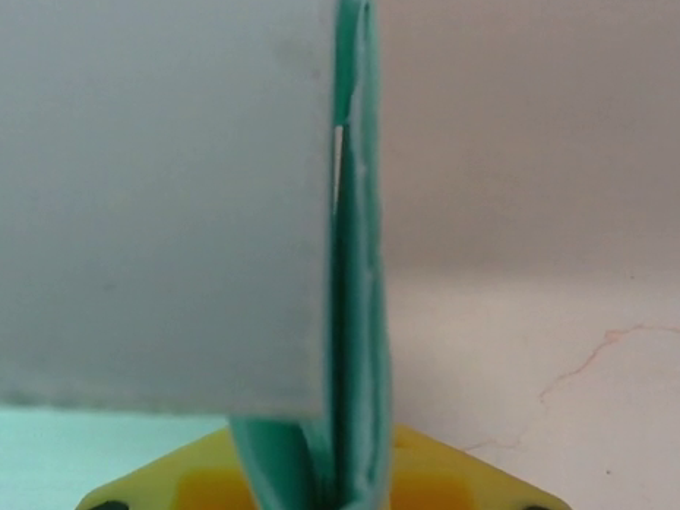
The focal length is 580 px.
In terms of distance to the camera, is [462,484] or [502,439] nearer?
[462,484]

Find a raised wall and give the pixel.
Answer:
(85, 177)

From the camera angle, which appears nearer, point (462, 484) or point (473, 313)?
point (462, 484)

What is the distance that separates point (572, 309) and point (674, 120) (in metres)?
0.068

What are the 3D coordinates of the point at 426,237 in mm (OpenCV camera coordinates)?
(27, -6, 184)

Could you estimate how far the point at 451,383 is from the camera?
7.19 inches

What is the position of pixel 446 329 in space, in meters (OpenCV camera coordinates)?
(0.033, 0.023, 0.183)

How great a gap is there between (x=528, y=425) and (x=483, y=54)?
4.65 inches

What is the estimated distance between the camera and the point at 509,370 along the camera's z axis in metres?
0.182

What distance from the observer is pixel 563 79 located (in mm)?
183

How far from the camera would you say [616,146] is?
18.3 cm

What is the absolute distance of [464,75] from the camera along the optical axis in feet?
0.604

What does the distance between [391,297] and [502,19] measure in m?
0.096

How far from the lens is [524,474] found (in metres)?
0.182

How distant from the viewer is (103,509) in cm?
6.3

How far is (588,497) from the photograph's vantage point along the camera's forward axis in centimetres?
18.1

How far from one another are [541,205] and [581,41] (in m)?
0.054
